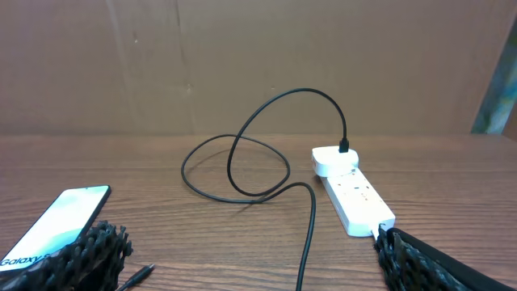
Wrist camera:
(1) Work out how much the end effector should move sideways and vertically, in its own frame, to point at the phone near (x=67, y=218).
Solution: left: 26.6cm, down: 17.5cm
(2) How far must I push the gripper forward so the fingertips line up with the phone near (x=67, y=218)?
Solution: approx. 21.4cm
